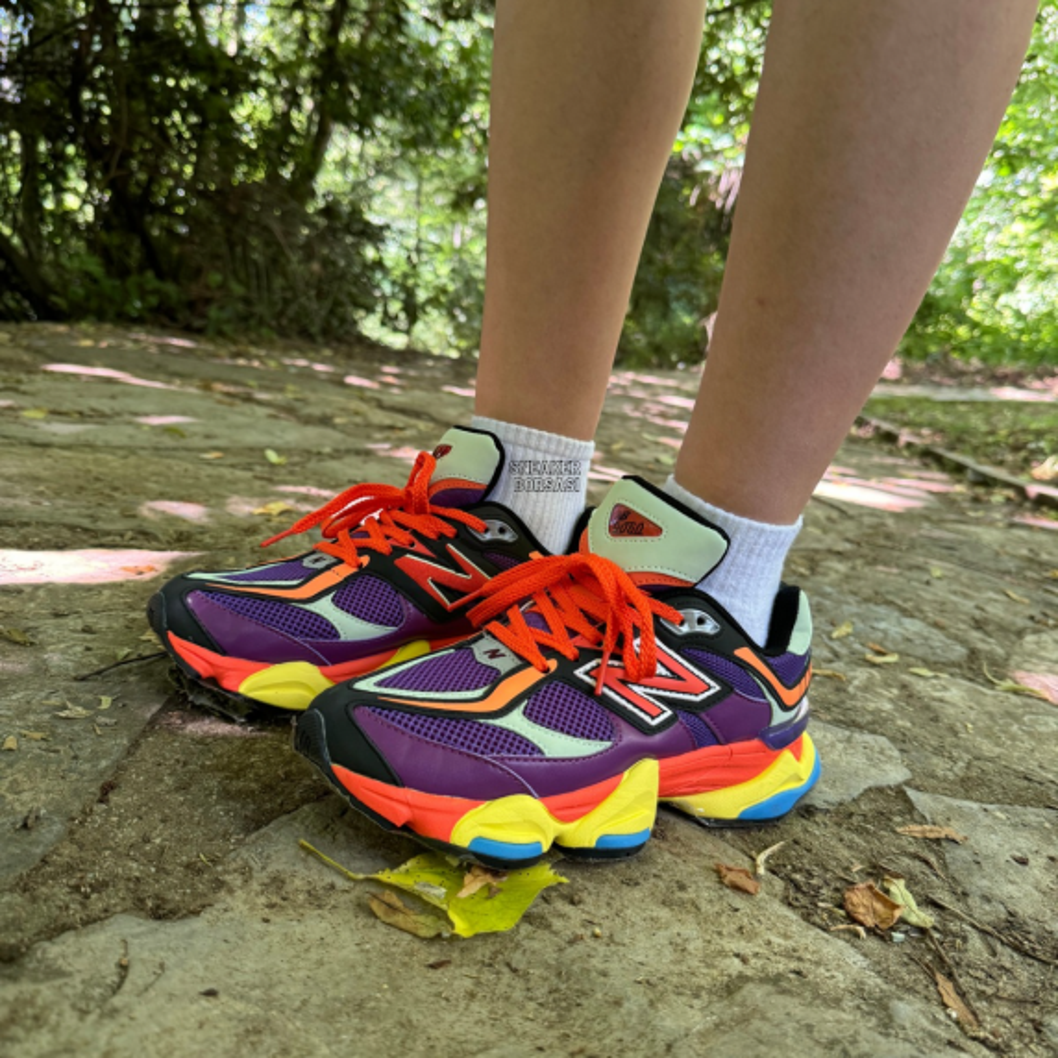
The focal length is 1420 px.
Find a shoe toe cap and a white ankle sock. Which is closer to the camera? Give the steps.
Shoe toe cap: pixel (341, 738), depth ≈ 68.7 cm
White ankle sock: pixel (744, 563), depth ≈ 77.8 cm
Depths: 68.7 < 77.8
Closer to the camera: shoe toe cap
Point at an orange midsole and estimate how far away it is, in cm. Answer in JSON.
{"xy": [576, 801], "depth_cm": 70.6}
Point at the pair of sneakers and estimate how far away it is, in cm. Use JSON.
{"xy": [509, 668], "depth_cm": 74.1}
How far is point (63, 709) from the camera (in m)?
0.768
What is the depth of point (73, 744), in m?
0.736
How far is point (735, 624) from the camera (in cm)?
77.9
